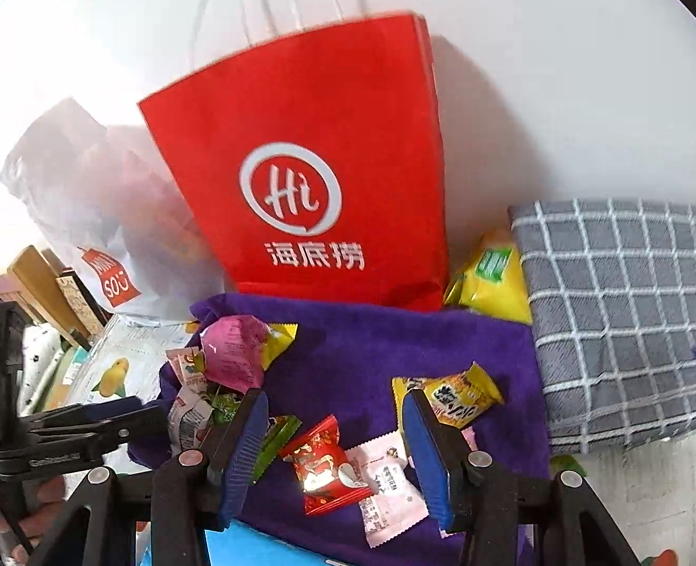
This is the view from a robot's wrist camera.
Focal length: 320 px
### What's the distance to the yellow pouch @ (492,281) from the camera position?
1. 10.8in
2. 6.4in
1

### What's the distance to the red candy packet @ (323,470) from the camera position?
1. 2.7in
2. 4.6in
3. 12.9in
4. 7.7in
4

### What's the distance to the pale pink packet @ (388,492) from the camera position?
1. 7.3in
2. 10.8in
1

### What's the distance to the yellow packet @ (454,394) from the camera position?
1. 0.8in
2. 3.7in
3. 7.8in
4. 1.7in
3

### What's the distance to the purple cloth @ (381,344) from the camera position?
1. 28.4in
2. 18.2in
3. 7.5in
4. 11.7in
4

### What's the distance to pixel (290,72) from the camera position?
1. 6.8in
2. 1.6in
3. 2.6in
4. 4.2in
1

